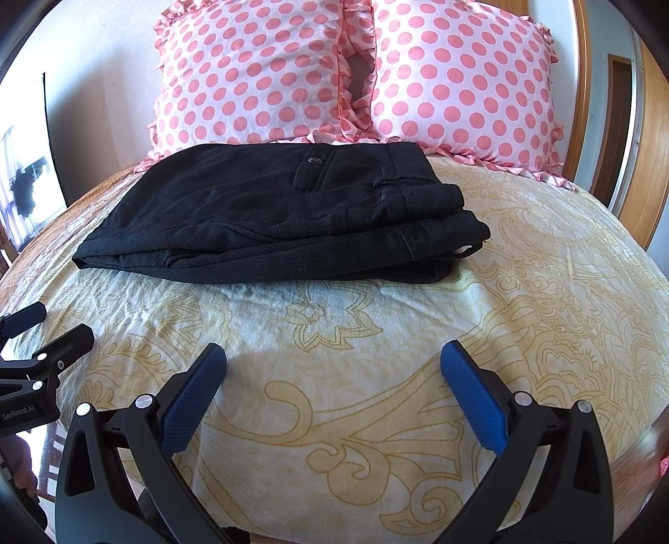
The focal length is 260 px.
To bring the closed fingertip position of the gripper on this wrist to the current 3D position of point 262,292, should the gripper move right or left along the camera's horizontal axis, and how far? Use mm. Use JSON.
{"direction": "left", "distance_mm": 41}

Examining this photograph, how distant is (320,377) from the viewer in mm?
102

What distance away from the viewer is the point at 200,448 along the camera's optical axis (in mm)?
73

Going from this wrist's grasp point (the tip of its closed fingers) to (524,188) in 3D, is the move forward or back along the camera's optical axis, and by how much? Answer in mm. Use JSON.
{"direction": "forward", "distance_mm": 157}

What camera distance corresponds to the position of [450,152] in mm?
372

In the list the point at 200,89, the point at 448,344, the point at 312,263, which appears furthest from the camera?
the point at 200,89

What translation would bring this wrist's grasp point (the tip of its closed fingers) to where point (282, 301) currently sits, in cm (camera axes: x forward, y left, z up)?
(0.6, 2.9, 2.0)

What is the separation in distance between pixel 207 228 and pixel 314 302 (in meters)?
0.073

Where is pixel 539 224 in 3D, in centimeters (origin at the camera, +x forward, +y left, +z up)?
(20.7, -21.7, 4.8)

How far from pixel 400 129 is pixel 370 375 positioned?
404 mm

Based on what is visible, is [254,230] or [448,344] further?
[254,230]

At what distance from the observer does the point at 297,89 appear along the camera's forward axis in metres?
0.361

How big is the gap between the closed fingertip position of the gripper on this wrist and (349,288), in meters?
0.030

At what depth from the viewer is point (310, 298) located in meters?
0.137

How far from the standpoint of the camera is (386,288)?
14.2 cm

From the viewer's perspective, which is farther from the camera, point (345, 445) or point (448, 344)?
point (448, 344)

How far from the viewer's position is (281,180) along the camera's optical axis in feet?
0.685

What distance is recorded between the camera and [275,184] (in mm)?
204

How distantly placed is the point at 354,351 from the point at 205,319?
78mm

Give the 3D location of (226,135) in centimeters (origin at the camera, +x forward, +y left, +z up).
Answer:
(38.4, 18.9, 23.7)

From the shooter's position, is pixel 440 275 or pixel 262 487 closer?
pixel 262 487

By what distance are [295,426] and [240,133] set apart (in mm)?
452

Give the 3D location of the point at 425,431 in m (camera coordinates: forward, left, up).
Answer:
(0.082, -0.036, -0.063)

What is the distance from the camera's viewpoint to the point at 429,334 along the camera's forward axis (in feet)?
0.386

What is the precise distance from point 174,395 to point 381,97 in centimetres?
48.6

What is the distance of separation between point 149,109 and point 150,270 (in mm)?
652

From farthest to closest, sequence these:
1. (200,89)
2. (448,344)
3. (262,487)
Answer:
(200,89), (448,344), (262,487)
